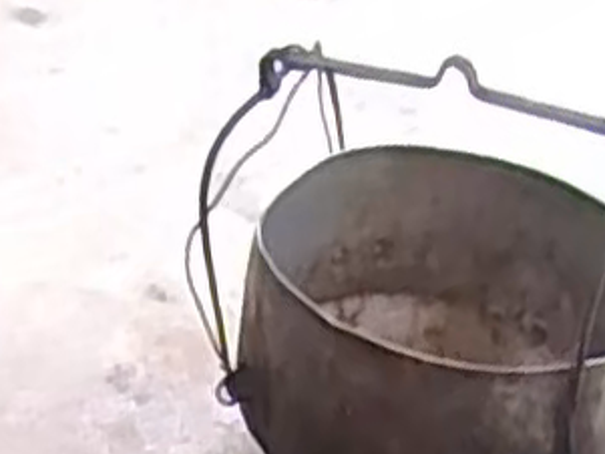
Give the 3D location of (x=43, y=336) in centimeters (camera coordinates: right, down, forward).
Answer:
(-24.4, 10.3, 123.2)

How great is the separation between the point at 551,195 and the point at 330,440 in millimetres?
358

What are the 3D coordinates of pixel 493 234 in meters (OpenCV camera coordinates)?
(0.161, 0.006, 1.115)

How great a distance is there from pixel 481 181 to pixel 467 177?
0.013 meters

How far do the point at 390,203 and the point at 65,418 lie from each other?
310 millimetres

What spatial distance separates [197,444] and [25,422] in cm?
13.5

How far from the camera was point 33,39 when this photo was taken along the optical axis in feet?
5.631

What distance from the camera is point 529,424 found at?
2.630ft

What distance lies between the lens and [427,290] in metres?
1.164

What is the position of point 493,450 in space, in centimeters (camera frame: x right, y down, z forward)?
(11.8, 13.8, 80.8)

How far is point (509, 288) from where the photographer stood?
1099 mm

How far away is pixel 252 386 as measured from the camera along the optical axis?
899 mm

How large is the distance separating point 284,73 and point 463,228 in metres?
0.270

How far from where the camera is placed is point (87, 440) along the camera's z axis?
3.278ft

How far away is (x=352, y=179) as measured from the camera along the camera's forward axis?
1.027 m

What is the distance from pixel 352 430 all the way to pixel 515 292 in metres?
0.327

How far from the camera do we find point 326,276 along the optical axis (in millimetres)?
1107

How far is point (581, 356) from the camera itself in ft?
2.625
